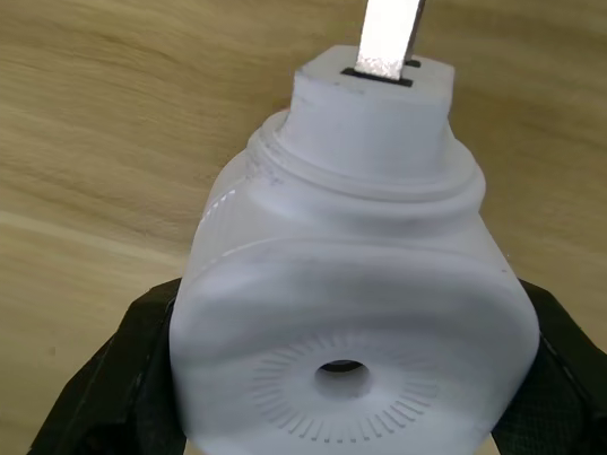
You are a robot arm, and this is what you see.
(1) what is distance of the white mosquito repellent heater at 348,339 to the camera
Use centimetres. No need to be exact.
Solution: 6cm
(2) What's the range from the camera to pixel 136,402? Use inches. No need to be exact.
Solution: 2in
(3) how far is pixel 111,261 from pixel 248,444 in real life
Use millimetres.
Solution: 73mm
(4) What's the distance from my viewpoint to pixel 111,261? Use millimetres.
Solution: 125mm
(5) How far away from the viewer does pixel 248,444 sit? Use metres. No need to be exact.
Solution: 0.08m
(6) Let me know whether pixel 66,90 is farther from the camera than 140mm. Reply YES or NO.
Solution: NO
